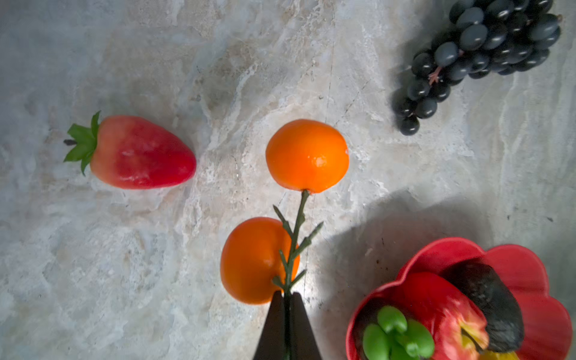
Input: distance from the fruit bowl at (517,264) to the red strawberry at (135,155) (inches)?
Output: 14.4
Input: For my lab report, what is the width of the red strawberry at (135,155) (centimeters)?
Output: 5.5
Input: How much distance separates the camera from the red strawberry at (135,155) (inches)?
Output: 6.1
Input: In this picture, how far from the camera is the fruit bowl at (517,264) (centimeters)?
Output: 20.4
